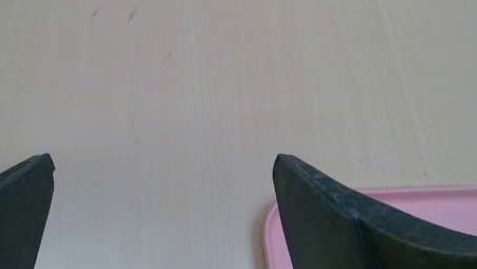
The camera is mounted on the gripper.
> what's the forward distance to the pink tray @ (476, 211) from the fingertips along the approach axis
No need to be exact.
About 65mm, forward only.
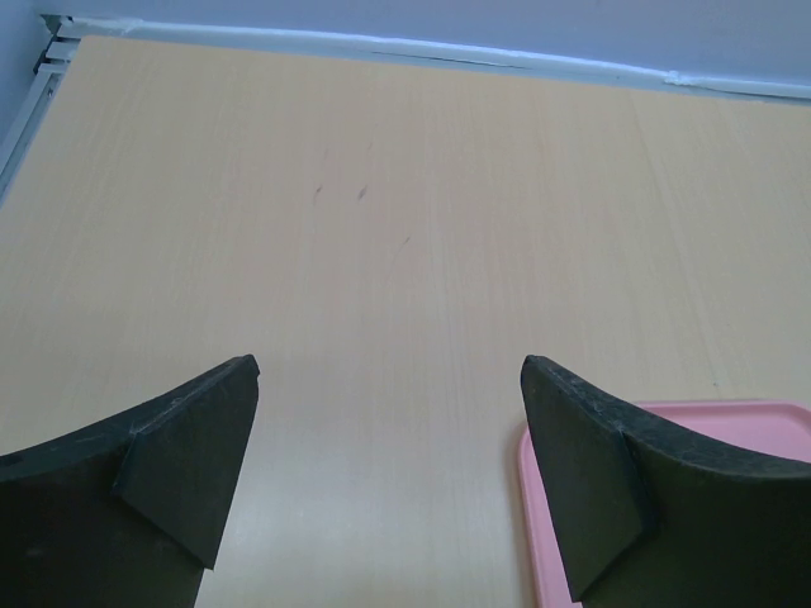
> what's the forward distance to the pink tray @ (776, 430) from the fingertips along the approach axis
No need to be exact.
About 60mm, forward only.
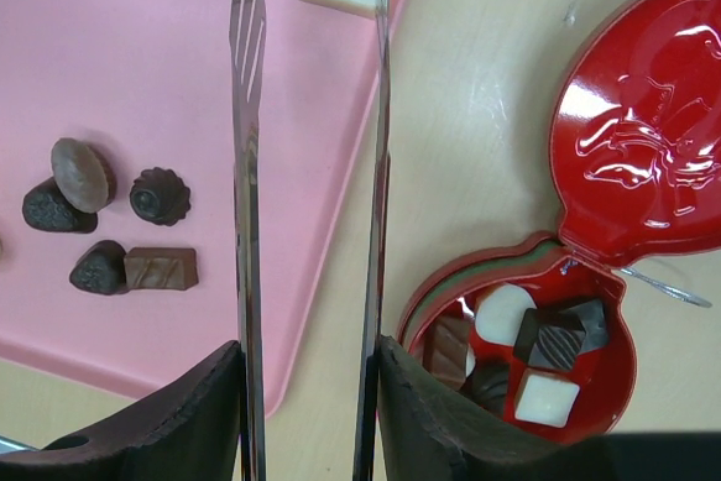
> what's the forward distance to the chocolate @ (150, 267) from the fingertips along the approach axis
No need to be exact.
About 86mm, forward only.
